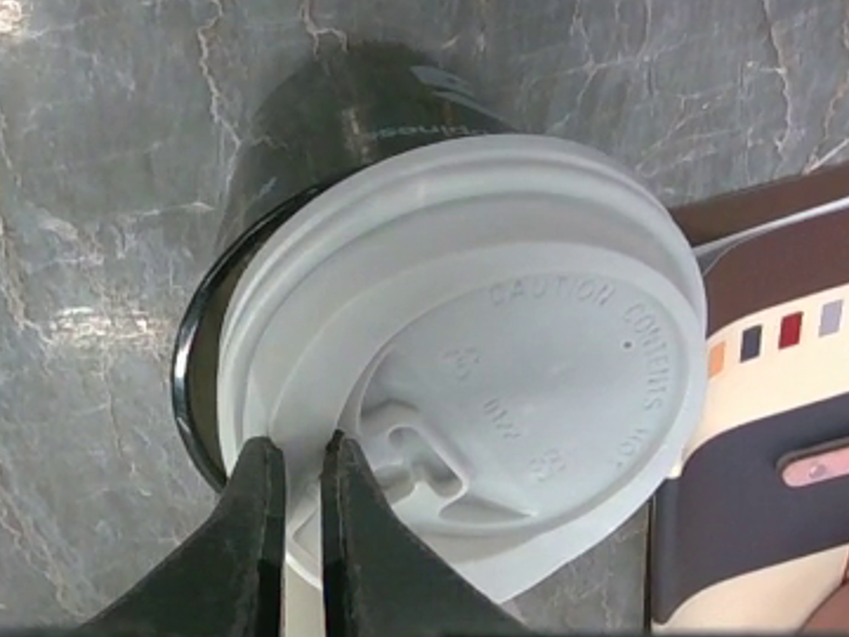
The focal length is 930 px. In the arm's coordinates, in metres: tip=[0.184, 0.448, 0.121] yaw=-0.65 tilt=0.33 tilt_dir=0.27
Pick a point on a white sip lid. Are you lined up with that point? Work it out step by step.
White sip lid: pixel (482, 307)
Going straight down, the gripper lands at: (222, 173)
Gap right in the picture ≈ 0.026 m
Gap up in the picture ≈ 0.026 m, after correcting for the viewing angle (in raw pixels, the point is below the landing spot)
Picture right, in the arm's axes = (cos(yaw), sin(yaw)) = (cos(-0.65), sin(-0.65)) = (0.796, -0.605)
Picture up, in the arm's axes = (-sin(yaw), cos(yaw)) = (0.605, 0.796)
Move = gap right * picture right + gap up * picture up = 0.026 * (0.796, -0.605) + 0.026 * (0.605, 0.796) = (0.036, 0.005) m
New position = tip + move = (0.184, 0.448) + (0.036, 0.005) = (0.220, 0.453) m
Length of the move = sqrt(0.036^2 + 0.005^2) = 0.036 m
Lined up (within 0.02 m)? 0.036 >= 0.02, so no
